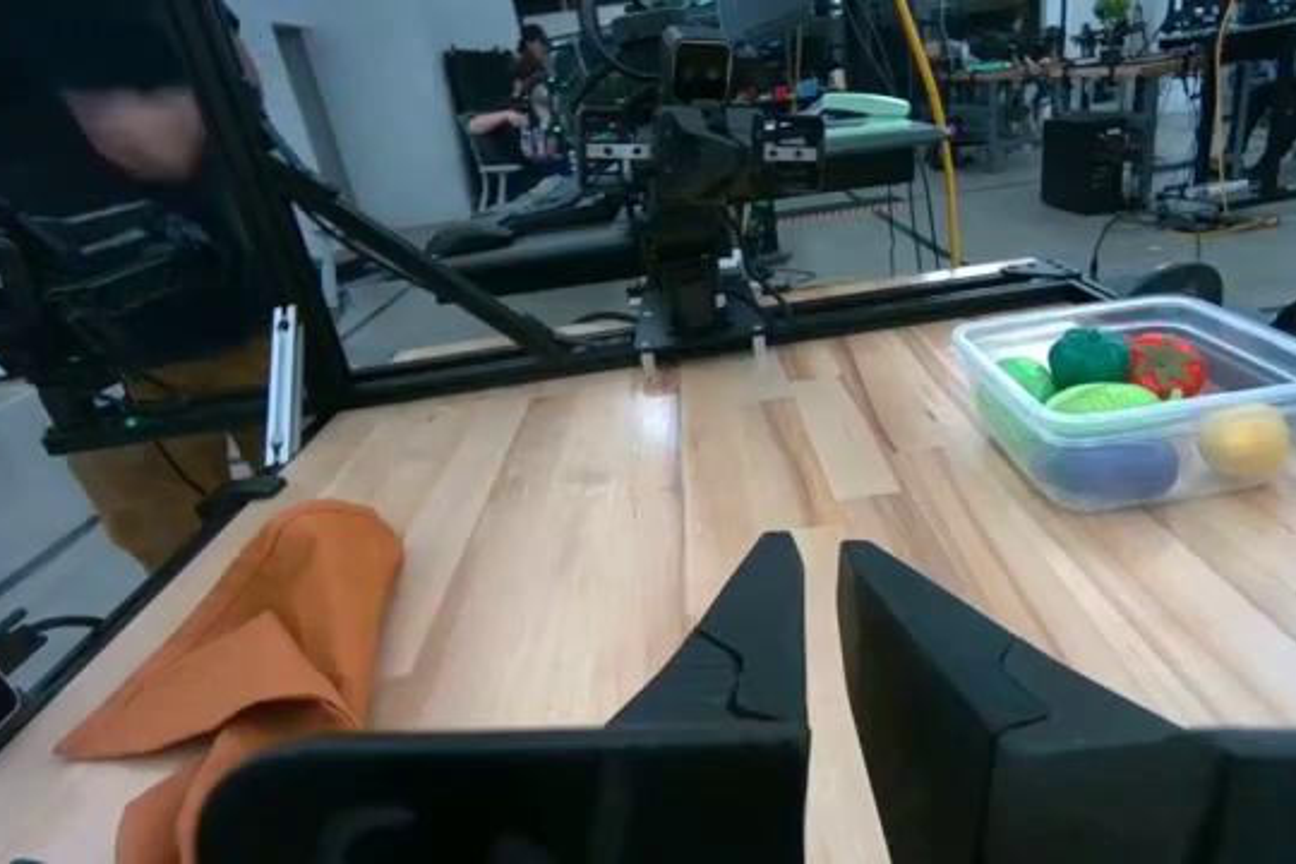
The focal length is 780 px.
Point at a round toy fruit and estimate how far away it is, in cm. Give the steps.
Position in the image: (1167, 368)
Endpoints: (1131, 366), (1206, 366)
Apparent size = 1206 - 1131 = 75 px
True size ≈ 4.6 cm
Depth = focal length × true size / apparent size = 780 × 4.6 / 75 = 47.8 cm
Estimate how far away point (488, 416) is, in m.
0.696
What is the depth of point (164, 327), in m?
0.743
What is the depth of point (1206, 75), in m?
3.810
